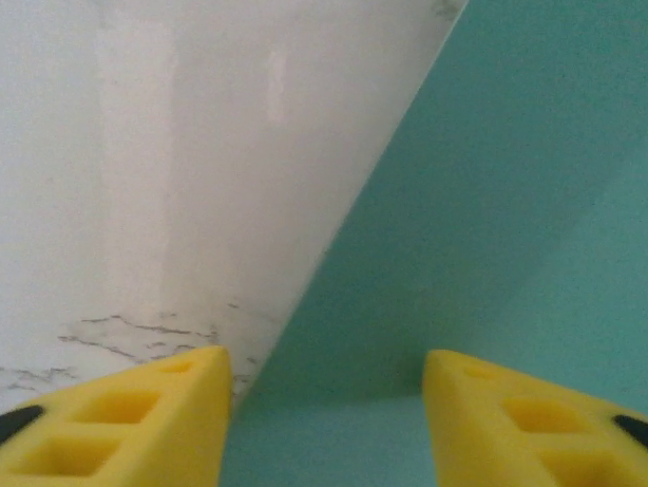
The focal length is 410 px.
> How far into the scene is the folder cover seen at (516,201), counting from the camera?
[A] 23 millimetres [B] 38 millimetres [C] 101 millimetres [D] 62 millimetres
C
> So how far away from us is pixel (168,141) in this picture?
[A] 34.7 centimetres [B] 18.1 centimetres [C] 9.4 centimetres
C
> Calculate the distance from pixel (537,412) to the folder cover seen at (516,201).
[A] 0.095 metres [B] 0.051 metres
B
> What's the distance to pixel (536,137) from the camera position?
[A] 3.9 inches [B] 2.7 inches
A
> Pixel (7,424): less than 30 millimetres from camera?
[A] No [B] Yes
A
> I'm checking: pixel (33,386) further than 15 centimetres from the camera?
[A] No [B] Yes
A
